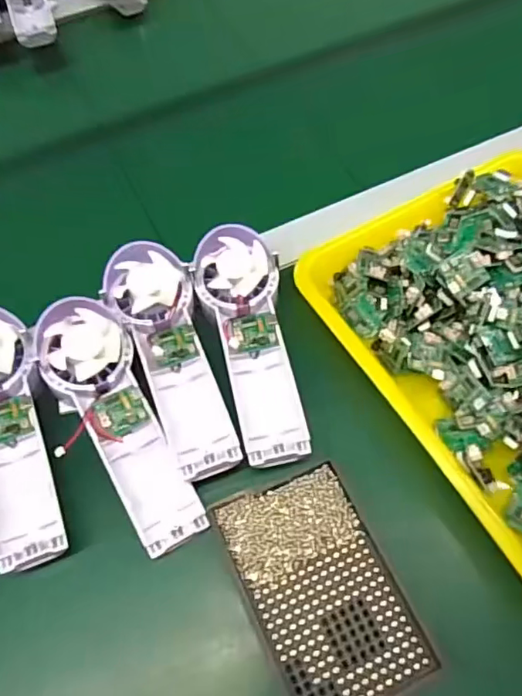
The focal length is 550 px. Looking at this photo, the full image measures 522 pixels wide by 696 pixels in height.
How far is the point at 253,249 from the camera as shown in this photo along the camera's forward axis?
1.353 ft

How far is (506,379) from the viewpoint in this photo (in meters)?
0.381

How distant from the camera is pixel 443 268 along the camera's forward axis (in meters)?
0.384

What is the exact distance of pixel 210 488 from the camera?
363 mm

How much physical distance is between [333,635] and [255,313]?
0.710 ft

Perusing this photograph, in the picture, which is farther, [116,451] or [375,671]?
[116,451]

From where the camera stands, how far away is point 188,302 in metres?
0.409

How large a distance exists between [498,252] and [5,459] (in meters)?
0.365

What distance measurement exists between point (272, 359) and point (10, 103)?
0.561 metres

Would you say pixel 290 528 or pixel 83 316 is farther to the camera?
pixel 83 316

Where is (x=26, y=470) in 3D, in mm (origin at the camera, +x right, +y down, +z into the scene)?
(-155, 81, 365)

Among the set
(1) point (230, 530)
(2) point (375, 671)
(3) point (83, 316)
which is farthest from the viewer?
(3) point (83, 316)

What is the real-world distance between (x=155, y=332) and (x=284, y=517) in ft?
0.520

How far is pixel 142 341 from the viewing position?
0.391 meters

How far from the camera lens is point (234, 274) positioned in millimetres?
404

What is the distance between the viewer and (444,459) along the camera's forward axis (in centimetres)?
35.2

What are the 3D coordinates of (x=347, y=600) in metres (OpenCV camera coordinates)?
(0.051, 0.149, 0.324)

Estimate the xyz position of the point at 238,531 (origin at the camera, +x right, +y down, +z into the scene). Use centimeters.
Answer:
(-1.4, 11.4, 34.2)

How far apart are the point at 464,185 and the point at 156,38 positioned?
1.559 feet

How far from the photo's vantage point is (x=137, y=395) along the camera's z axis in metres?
0.379

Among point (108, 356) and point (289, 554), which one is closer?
point (289, 554)

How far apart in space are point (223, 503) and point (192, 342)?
113mm

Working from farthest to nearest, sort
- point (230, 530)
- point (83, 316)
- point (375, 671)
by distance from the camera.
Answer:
point (83, 316)
point (230, 530)
point (375, 671)
